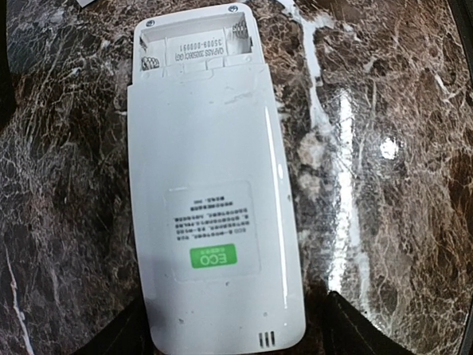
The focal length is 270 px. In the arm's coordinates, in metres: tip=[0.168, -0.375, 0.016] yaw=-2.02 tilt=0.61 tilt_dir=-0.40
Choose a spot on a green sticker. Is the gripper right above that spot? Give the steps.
Green sticker: pixel (213, 256)
Spot straight below the gripper: (237, 309)
Offset right in the image ≈ -0.007 m
Offset up in the image ≈ 0.023 m
Image right, in the arm's axes = (cos(yaw), sin(yaw)) = (cos(-2.02), sin(-2.02)) = (-0.434, -0.901)
Image up, in the arm's axes = (-sin(yaw), cos(yaw)) = (0.901, -0.434)
Move = offset right × image right + offset up × image up = -0.007 × (-0.434, -0.901) + 0.023 × (0.901, -0.434) = (0.024, -0.004) m
Target = tip + move = (0.168, -0.375) + (0.024, -0.004) = (0.192, -0.379) m
Distance to move = √(0.024² + (-0.004)²) = 0.024 m
Lined up (within 0.02 m)? 0.024 ≥ 0.02, so no
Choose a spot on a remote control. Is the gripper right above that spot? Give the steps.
Remote control: pixel (215, 188)
Spot straight below the gripper: (237, 309)
Offset right in the image ≈ -0.006 m
Offset up in the image ≈ 0.045 m
Image right, in the arm's axes = (cos(yaw), sin(yaw)) = (cos(-2.02), sin(-2.02)) = (-0.434, -0.901)
Image up, in the arm's axes = (-sin(yaw), cos(yaw)) = (0.901, -0.434)
Move = offset right × image right + offset up × image up = -0.006 × (-0.434, -0.901) + 0.045 × (0.901, -0.434) = (0.043, -0.014) m
Target = tip + move = (0.168, -0.375) + (0.043, -0.014) = (0.211, -0.389) m
Distance to move = √(0.043² + (-0.014)²) = 0.045 m
Lined up (within 0.02 m)? 0.045 ≥ 0.02, so no
